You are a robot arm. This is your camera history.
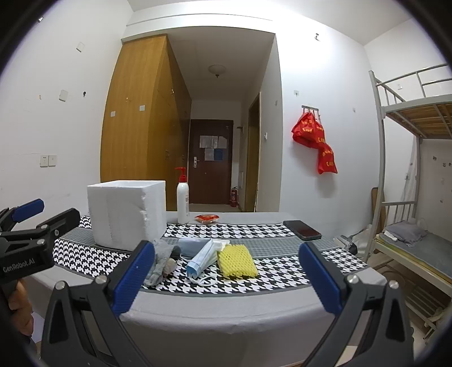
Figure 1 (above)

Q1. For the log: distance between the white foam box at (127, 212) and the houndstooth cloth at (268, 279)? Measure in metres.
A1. About 0.332 meters

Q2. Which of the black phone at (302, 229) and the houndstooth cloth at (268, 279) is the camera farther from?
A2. The black phone

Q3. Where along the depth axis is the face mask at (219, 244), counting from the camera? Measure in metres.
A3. About 0.359 meters

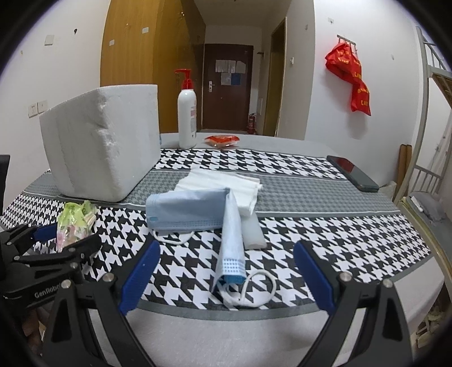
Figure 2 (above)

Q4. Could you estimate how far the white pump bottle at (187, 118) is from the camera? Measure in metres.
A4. About 0.362 meters

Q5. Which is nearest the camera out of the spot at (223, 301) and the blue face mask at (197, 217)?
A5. The spot at (223, 301)

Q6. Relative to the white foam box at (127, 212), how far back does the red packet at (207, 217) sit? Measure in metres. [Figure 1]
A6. About 0.271 meters

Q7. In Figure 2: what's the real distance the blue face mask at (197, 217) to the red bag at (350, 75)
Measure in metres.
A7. About 1.466 meters

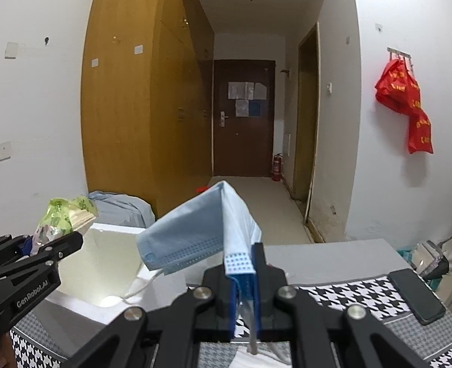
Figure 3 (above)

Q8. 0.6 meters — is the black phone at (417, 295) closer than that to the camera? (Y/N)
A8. Y

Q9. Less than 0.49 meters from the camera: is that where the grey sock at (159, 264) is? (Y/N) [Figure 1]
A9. Y

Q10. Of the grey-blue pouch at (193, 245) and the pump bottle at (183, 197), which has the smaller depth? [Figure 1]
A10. The grey-blue pouch

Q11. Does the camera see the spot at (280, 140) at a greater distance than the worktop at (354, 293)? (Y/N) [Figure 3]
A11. Y

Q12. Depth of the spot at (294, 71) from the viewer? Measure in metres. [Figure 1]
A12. About 1.354 meters

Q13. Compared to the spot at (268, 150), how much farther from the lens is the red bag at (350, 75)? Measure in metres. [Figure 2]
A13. About 0.403 meters

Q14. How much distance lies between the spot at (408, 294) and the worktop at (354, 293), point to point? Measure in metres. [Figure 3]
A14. About 0.124 meters

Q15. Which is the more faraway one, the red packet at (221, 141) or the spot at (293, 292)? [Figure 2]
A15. The red packet at (221, 141)

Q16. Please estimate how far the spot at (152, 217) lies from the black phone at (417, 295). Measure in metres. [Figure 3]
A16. About 1.442 meters

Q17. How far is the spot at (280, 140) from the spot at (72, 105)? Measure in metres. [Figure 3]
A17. About 3.188 meters

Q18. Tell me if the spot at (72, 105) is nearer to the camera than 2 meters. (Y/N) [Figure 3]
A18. Y

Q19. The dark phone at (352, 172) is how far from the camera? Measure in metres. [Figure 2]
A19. About 0.325 meters

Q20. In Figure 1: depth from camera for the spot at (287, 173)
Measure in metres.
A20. About 1.504 meters

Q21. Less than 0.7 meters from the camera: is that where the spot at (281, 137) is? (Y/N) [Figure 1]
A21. N

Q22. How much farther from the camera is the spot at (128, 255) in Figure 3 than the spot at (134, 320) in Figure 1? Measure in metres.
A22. 0.135 meters

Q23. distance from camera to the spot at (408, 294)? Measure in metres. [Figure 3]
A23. About 0.298 meters

